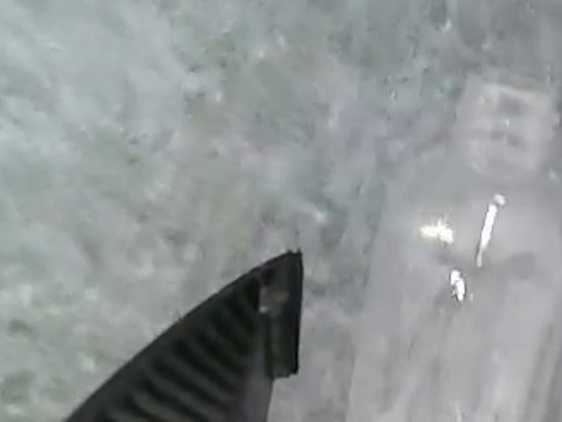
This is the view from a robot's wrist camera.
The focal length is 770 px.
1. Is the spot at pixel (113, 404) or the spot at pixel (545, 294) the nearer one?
spot at pixel (113, 404)
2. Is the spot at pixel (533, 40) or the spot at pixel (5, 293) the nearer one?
spot at pixel (533, 40)
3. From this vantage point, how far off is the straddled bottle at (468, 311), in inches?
7.3
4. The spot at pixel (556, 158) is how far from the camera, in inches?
6.7
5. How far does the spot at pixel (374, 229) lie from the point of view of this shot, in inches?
7.2
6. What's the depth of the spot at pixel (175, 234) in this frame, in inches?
7.3
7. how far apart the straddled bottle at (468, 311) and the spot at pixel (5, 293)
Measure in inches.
4.3
